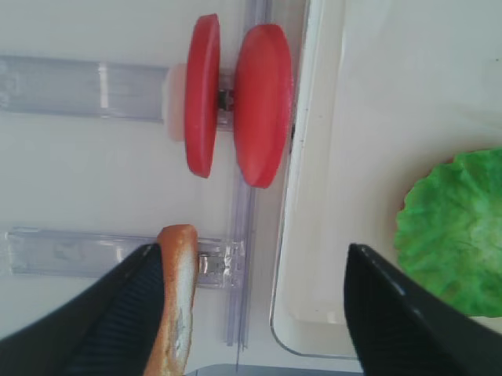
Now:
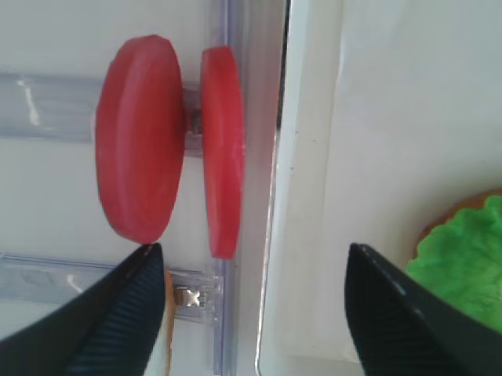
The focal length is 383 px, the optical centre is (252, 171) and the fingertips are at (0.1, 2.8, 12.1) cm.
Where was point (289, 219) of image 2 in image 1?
[300, 187]
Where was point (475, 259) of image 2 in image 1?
[450, 209]
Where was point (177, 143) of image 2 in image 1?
[215, 118]
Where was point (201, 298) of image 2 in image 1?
[221, 264]
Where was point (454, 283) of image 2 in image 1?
[435, 231]
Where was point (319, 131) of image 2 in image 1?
[325, 108]
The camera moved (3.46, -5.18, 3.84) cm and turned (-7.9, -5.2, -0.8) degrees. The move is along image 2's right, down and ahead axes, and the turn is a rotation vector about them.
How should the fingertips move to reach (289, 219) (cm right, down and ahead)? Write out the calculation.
Same point in image 1: (300, 187)
Lens distortion: small
Without the rotation = (300, 187) rotated by (7.9, 5.2, 0.8) degrees = (336, 135)
Parallax in y = 135 - 219 = -84 px
Pixels from centre = 135 - 171 = -36 px
Depth = (focal length · move down - pixels from centre · move ahead) / parallax = (383 · (-5.18) - (-36) · 3.84) / (-84) = (-1983.94 - (-138.24)) / (-84) = -1845.7 / (-84) = 22.0 cm
Right of the camera = (x - centre x) · depth / focal length = (289 - 252) · 22.0 / 383 = 2.1 cm
Down from the camera = (y - centre y) · depth / focal length = (219 - 171) · 22.0 / 383 = 2.8 cm
From the fingertips = (right, down, depth) - fingertips = (2.1, 2.8, 22.0) - (0.1, 2.8, 12.1) = (2.0, 0.0, 9.9) cm
Is that point where the fingertips would close? no
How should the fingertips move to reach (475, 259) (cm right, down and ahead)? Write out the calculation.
Same point in image 1: (450, 209)
Lens distortion: small
Without the rotation = (450, 209) rotated by (7.9, 5.2, 0.8) degrees = (495, 160)
Parallax in y = 160 - 259 = -99 px
Pixels from centre = 160 - 171 = -11 px
Depth = (focal length · move down - pixels from centre · move ahead) / parallax = (383 · (-5.18) - (-11) · 3.84) / (-99) = (-1983.94 - (-42.24)) / (-99) = -1941.7 / (-99) = 19.6 cm
Right of the camera = (x - centre x) · depth / focal length = (475 - 252) · 19.6 / 383 = 11.4 cm
Down from the camera = (y - centre y) · depth / focal length = (259 - 171) · 19.6 / 383 = 4.5 cm
From the fingertips = (right, down, depth) - fingertips = (11.4, 4.5, 19.6) - (0.1, 2.8, 12.1) = (11.3, 1.7, 7.5) cm
Is that point where the fingertips would close? no
